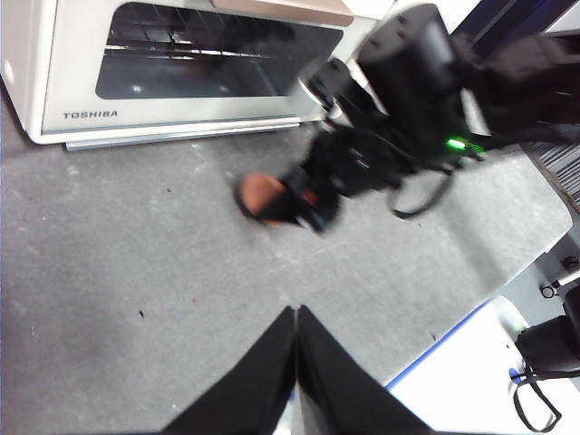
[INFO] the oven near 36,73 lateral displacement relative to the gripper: 16.6 cm to the left
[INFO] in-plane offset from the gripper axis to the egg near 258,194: 3.9 cm to the left; 5.1 cm down
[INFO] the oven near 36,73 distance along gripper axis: 17.3 cm
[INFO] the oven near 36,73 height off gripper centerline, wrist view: 6.5 cm up
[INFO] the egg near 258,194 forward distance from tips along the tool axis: 28.9 cm
